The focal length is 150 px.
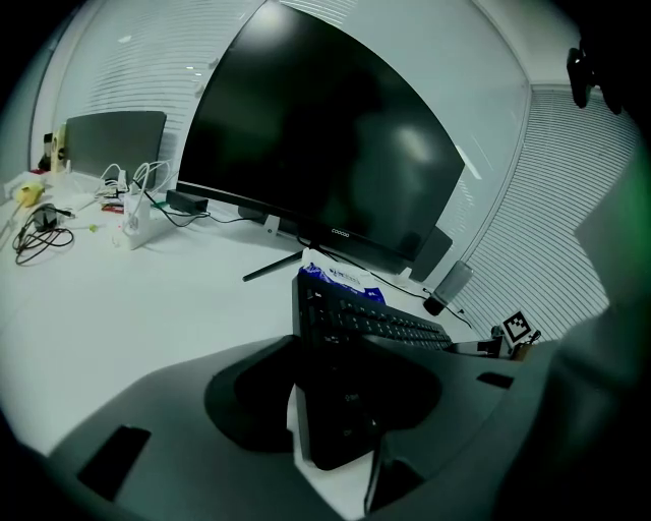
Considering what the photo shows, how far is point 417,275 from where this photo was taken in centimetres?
62.1

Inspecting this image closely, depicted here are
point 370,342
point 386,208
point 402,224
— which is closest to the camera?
point 370,342

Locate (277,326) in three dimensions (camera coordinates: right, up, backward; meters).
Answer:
(-0.066, -0.094, -0.200)

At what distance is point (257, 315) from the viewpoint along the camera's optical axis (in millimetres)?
199

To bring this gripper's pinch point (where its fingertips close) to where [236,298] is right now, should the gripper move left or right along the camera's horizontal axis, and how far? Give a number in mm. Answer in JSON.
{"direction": "left", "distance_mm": 137}

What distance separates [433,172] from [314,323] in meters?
0.447

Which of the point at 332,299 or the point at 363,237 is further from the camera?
the point at 363,237

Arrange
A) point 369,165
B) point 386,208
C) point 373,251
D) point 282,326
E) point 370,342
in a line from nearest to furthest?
point 370,342 → point 282,326 → point 369,165 → point 386,208 → point 373,251

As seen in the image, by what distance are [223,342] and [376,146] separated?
1.286 ft

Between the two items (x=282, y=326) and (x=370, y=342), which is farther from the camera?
(x=282, y=326)

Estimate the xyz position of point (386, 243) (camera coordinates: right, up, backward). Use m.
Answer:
(0.161, 0.041, -0.381)

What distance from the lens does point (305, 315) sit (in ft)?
0.335

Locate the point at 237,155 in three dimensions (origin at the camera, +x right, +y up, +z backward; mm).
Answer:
(-130, 156, -186)

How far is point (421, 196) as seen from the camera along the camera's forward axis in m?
0.341

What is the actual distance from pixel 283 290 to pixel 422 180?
15.98 inches

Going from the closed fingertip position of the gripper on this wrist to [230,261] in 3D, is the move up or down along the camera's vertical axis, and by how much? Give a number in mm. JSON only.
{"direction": "up", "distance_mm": 50}

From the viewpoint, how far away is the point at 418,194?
13.18 inches

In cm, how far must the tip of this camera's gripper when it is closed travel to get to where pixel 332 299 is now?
2.3

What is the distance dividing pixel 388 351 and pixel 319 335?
4.6 cm

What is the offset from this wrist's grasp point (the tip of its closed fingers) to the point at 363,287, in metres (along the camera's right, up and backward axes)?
(0.080, -0.009, -0.223)

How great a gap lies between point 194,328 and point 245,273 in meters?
0.129

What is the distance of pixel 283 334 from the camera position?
0.638 ft

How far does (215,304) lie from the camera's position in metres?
0.179

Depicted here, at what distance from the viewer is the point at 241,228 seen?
37.3cm

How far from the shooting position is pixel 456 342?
1.203ft

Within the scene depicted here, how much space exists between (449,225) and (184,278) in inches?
35.04

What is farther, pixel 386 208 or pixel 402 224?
pixel 402 224
